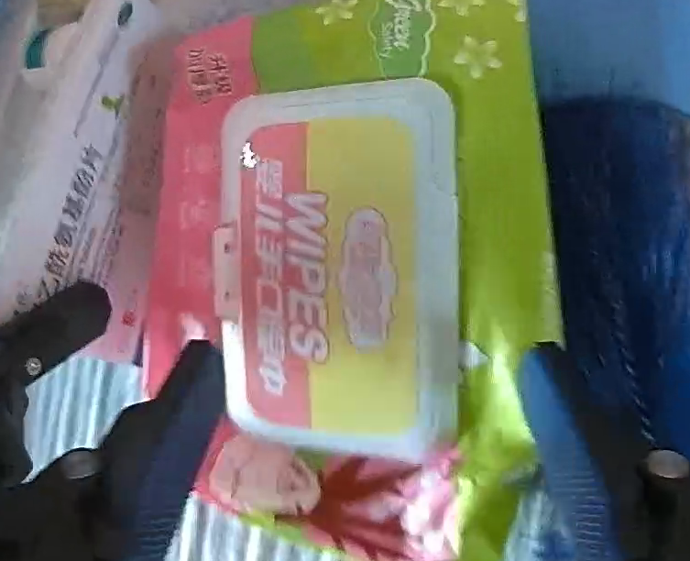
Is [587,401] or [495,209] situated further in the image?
[495,209]

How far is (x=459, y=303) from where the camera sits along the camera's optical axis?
0.12 m

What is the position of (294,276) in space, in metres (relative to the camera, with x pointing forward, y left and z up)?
(0.139, 0.012, 0.001)

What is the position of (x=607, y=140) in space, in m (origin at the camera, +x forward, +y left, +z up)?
(0.143, -0.074, 0.038)

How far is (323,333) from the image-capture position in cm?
13.6

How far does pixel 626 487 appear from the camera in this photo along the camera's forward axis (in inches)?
2.74

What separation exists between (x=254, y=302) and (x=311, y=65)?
0.208ft

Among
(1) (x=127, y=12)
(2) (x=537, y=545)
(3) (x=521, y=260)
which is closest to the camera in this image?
(3) (x=521, y=260)

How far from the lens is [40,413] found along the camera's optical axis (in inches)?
8.38

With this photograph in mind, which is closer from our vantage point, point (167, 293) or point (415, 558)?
point (415, 558)

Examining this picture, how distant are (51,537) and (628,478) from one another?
80 mm

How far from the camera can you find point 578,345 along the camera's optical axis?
0.450ft

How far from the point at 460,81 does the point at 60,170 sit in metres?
0.12

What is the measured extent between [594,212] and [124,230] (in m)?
0.15

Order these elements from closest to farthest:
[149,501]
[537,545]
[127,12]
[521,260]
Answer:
[149,501] → [521,260] → [537,545] → [127,12]

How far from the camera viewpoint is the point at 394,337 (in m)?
0.13

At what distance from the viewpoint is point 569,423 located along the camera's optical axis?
0.274 feet

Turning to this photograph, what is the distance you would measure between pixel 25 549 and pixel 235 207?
0.10 meters

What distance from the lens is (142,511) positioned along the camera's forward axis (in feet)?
0.24

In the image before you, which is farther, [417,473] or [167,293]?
[167,293]

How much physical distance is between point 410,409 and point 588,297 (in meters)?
0.06

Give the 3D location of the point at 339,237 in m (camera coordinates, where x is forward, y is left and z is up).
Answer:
(0.134, 0.001, 0.010)

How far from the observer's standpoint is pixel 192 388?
3.88 inches
